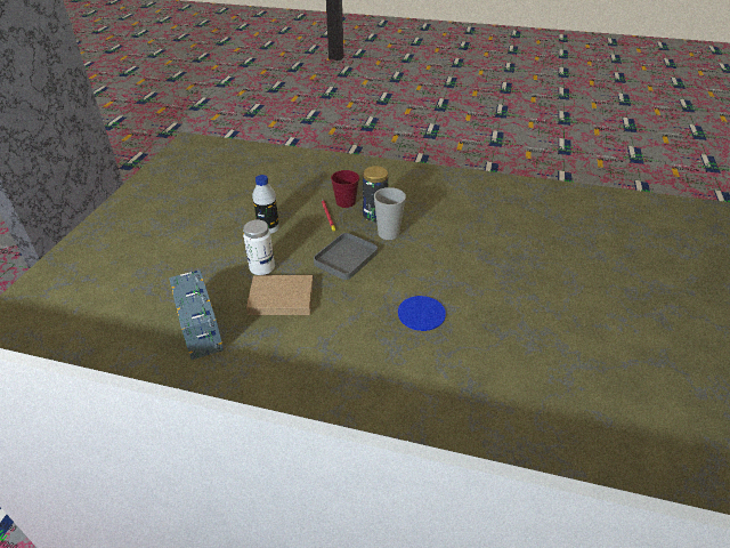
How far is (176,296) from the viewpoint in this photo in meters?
1.126

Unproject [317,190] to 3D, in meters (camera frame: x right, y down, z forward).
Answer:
(-0.135, -0.240, 1.596)

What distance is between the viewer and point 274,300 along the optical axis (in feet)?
3.983

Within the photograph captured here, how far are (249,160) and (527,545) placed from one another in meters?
1.315

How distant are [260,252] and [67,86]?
61.42 inches

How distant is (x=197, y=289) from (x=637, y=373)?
891 millimetres

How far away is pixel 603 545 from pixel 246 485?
0.562 metres

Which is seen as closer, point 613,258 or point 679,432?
point 679,432

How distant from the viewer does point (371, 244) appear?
1.379 m

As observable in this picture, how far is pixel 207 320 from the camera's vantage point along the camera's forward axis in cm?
107.5

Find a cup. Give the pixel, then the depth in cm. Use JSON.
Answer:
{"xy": [389, 212], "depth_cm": 135.2}

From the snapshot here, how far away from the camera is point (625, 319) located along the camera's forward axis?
120.3 cm

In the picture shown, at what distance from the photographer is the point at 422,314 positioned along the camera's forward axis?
1.209 metres

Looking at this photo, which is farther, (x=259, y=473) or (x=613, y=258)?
(x=613, y=258)

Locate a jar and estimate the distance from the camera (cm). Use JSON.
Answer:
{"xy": [371, 186], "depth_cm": 140.1}

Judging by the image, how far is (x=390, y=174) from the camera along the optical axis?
1.661 metres

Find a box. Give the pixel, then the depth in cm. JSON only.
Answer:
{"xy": [281, 295], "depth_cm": 122.8}

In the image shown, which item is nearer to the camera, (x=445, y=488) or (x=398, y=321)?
(x=445, y=488)

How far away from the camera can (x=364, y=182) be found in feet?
4.625

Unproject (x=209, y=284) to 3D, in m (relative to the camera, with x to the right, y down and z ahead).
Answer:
(-0.360, 0.025, 1.290)
